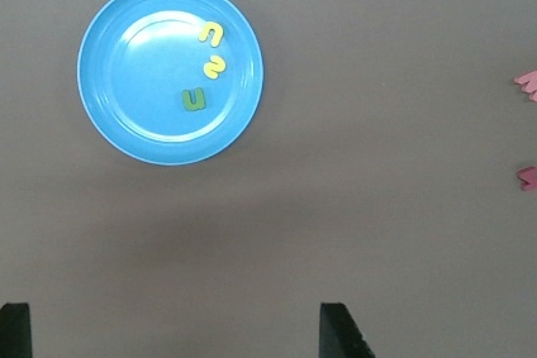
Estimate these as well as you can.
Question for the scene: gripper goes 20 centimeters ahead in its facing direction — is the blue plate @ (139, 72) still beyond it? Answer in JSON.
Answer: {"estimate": true}
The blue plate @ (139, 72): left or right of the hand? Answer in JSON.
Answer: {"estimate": "left"}
